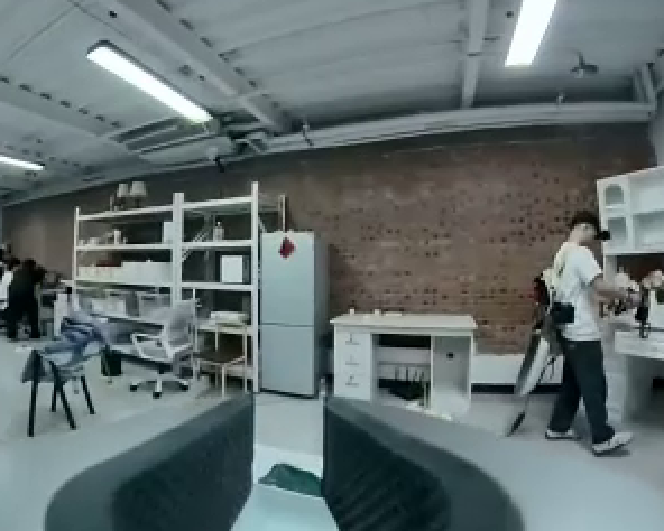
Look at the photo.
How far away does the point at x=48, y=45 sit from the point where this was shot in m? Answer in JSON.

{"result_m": 1.82}

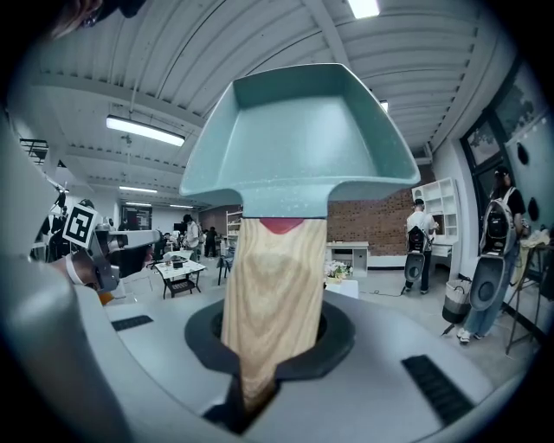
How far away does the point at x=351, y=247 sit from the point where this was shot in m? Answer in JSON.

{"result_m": 2.79}

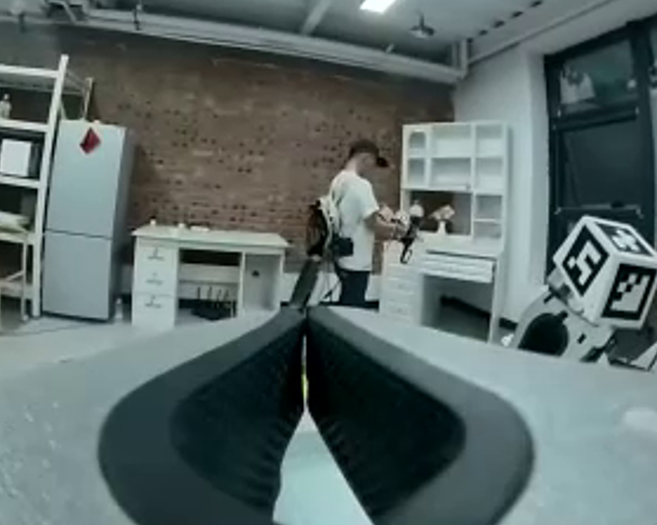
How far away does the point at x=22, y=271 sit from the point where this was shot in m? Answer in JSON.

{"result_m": 2.20}

